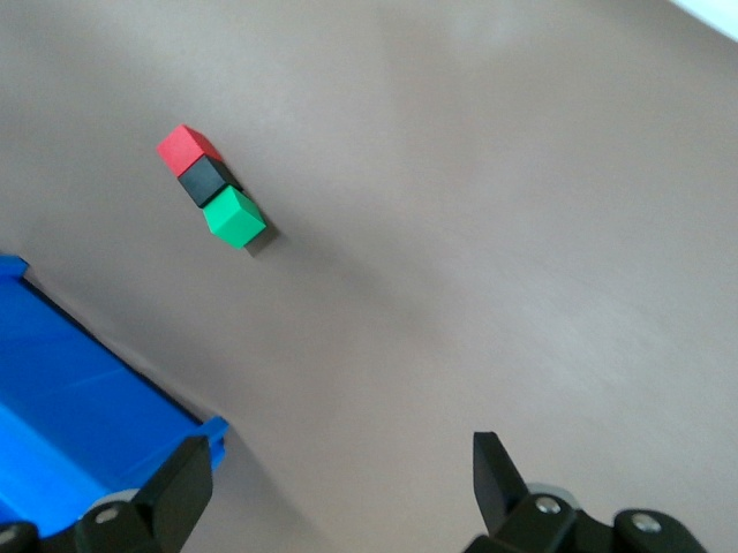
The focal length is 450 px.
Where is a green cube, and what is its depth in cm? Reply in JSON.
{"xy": [234, 219], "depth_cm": 37.8}
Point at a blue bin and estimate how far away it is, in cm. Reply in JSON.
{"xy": [88, 431], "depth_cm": 32.8}
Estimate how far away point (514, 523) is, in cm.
9.8
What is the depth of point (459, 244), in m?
0.390
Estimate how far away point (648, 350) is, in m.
0.367
